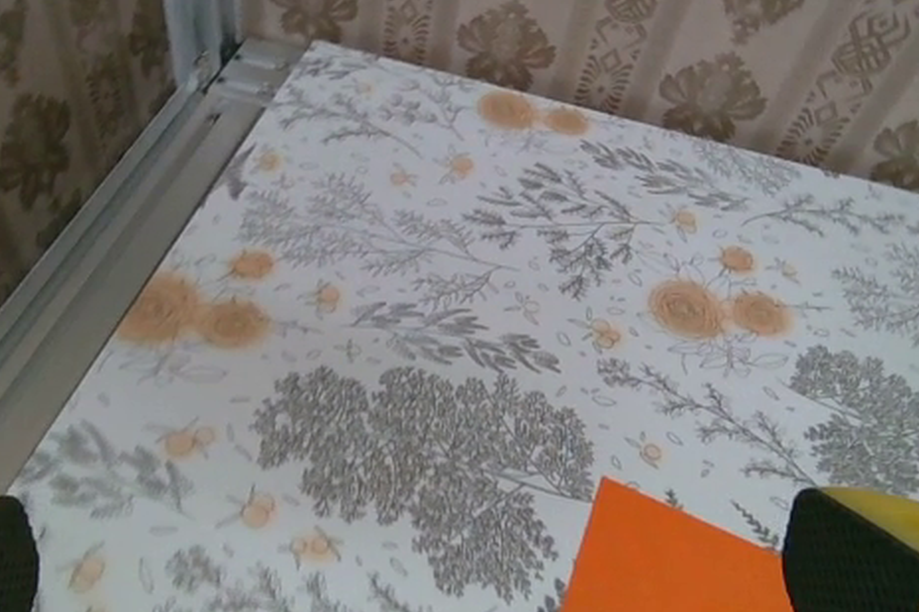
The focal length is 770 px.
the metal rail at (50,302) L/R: left
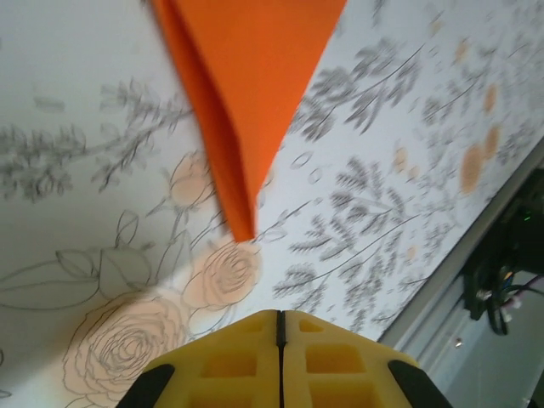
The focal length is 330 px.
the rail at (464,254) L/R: right
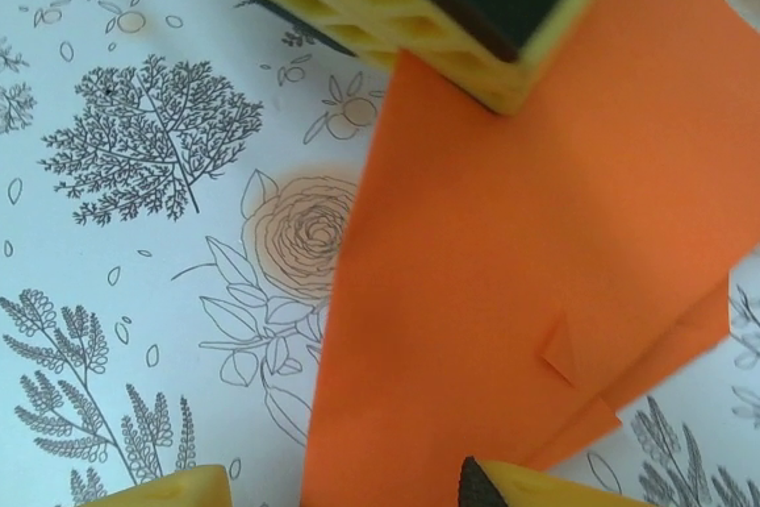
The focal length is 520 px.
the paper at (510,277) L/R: right
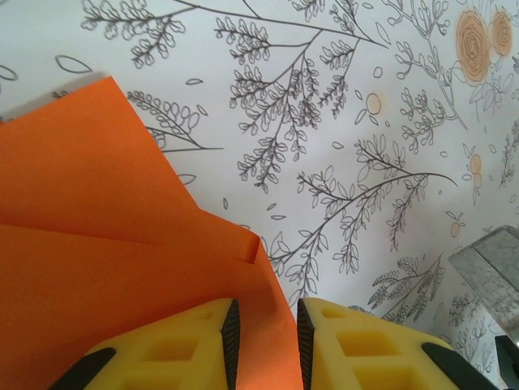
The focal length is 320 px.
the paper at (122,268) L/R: left
